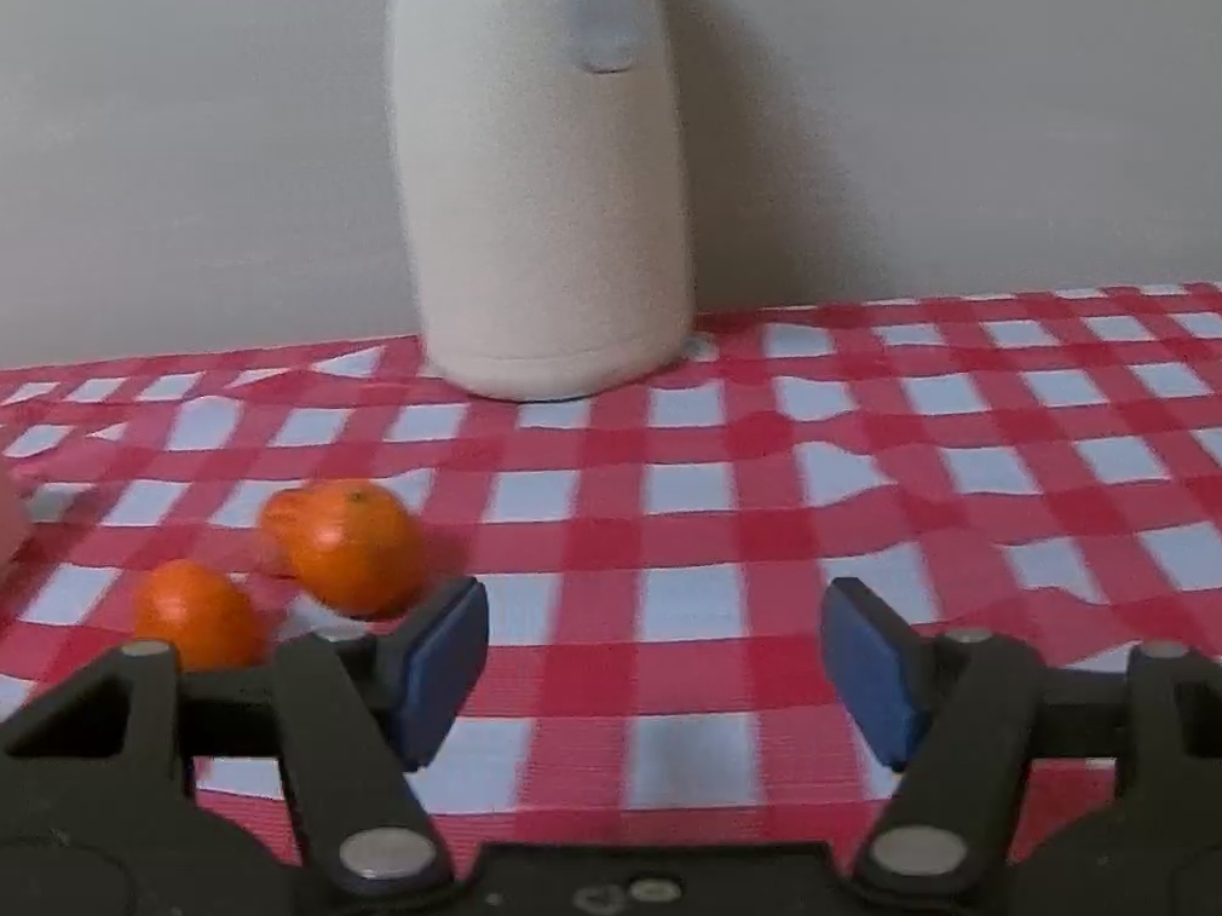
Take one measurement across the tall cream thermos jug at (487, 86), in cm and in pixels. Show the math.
Actual size ≈ 11.6 cm
Edge pixels: (391, 101), (667, 61)
Apparent size = √((667 − 391)² + (101 − 61)²) = 279 px
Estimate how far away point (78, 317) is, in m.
0.51
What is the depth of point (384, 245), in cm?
49.5
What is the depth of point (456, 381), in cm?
39.3
